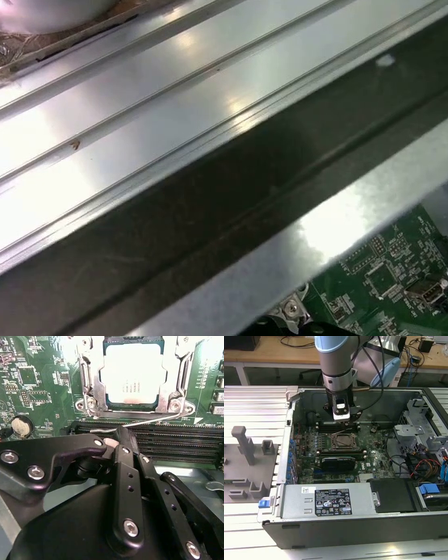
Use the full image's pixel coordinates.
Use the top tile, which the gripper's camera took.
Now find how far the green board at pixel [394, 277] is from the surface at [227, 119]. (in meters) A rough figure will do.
Approximately 0.15 meters
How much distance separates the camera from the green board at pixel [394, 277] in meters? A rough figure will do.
Approximately 0.20 meters
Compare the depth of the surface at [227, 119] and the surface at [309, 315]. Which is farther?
The surface at [227, 119]
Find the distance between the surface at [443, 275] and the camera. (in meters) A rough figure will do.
Approximately 0.20 meters
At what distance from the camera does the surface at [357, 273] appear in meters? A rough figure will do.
Approximately 0.19 meters
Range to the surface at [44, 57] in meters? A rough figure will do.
Approximately 0.21 meters
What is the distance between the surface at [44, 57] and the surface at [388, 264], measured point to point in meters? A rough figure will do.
Approximately 0.26 meters
